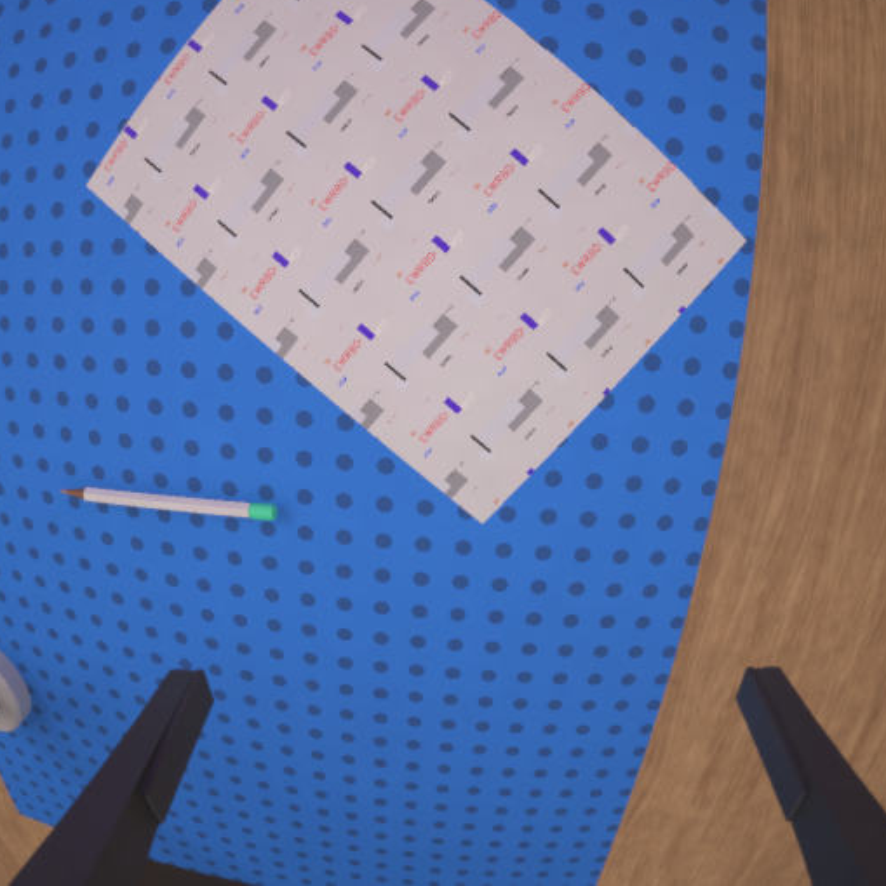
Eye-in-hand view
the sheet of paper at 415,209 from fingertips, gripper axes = 2.9 cm left, 7.7 cm up and 23.4 cm forward
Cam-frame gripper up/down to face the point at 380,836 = Down
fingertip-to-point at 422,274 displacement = 2.6 cm left, 4.4 cm up and 23.1 cm forward
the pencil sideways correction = 17.1 cm left
